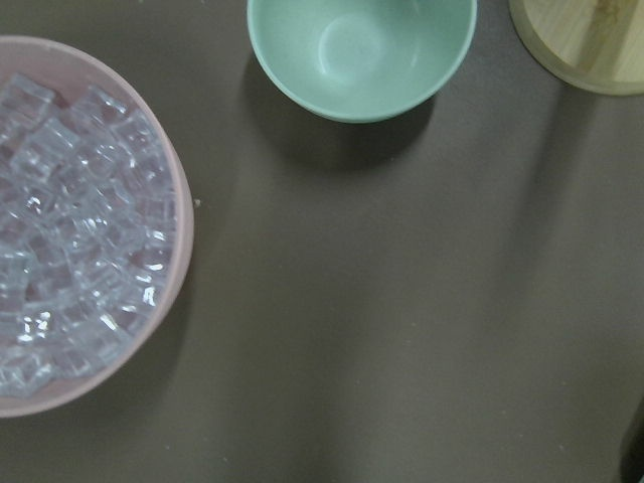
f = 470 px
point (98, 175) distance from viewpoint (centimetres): 28.6
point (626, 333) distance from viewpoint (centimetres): 31.1
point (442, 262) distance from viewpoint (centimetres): 32.0
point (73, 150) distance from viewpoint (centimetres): 28.3
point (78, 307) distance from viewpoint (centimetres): 27.5
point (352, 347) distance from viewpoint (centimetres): 32.1
